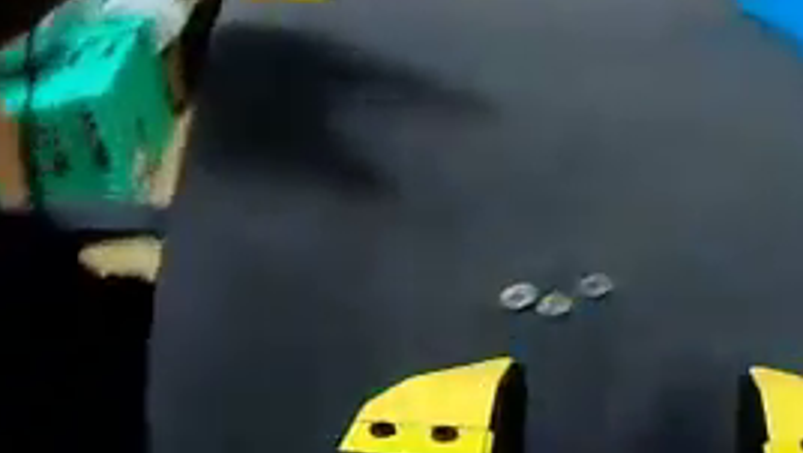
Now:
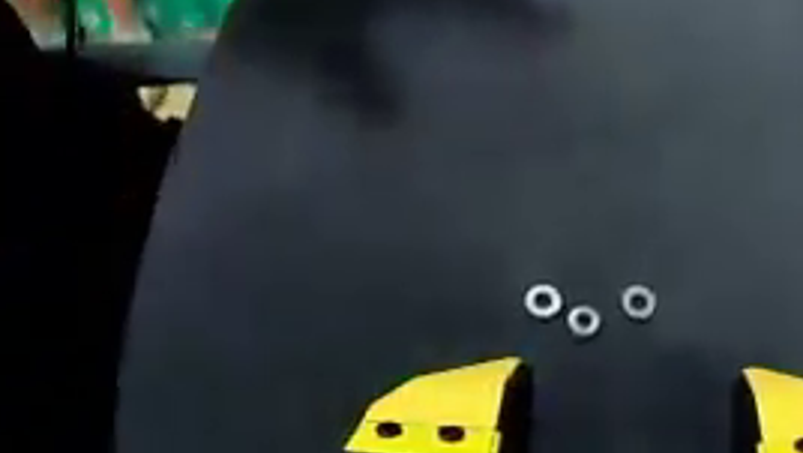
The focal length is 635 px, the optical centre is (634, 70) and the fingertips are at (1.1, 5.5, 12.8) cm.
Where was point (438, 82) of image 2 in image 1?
[392, 163]
